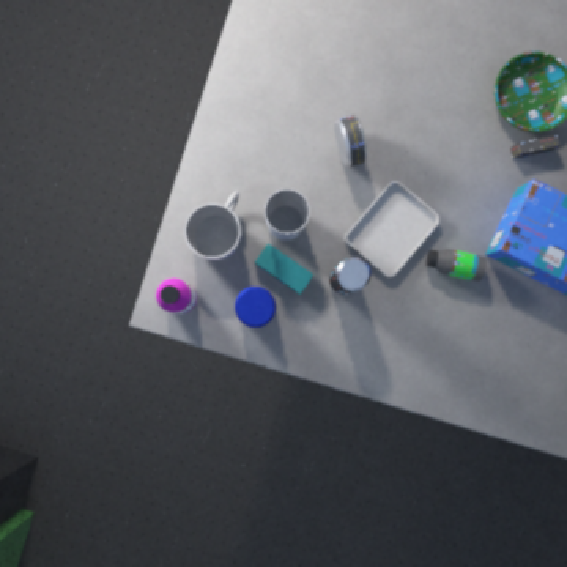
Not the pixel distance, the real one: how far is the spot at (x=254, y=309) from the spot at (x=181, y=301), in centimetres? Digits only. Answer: 12
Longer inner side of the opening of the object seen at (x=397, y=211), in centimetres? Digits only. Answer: 14
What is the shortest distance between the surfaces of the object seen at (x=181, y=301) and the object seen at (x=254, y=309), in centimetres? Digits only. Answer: 8
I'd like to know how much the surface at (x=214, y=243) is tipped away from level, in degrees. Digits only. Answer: 0
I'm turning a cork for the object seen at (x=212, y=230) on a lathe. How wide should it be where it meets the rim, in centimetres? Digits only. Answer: 9
